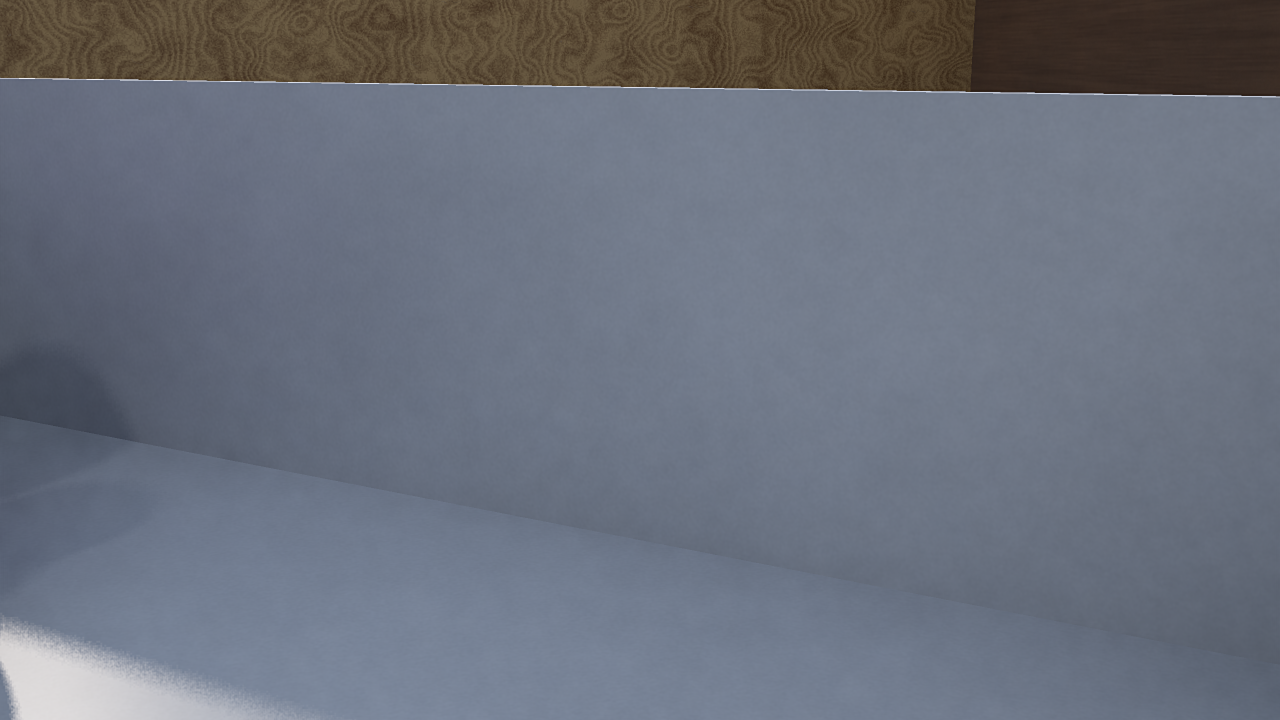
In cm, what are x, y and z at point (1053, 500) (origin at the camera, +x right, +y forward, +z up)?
(5.7, 18.3, -1.9)

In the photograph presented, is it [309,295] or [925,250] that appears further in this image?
[309,295]

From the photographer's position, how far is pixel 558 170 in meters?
0.21

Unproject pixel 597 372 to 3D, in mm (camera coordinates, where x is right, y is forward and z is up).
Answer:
(-7, 215, -2)

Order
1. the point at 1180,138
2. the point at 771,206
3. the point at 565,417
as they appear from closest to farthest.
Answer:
the point at 1180,138 < the point at 771,206 < the point at 565,417

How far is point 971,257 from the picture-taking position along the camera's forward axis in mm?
182

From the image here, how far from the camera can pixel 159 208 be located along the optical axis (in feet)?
0.84

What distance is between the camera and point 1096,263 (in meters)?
0.17

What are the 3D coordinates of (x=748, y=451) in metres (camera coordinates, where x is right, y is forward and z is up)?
(0.017, 0.204, -0.014)

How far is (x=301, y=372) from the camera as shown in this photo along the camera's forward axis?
9.68 inches

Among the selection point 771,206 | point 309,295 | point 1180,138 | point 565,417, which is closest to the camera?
point 1180,138

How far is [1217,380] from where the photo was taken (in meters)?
0.17

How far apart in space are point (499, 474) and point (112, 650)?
0.237 feet

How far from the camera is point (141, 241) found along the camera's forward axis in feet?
0.85

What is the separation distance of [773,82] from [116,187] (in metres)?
1.11

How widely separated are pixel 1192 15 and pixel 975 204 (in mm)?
994

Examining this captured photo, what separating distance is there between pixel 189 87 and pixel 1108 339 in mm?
168

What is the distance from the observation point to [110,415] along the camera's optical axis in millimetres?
274

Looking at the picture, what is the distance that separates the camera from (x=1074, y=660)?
17.4 cm

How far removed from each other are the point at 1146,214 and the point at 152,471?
0.593ft

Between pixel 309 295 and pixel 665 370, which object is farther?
pixel 309 295

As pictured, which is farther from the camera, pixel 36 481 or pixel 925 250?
pixel 36 481

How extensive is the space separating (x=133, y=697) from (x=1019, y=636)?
0.12 metres
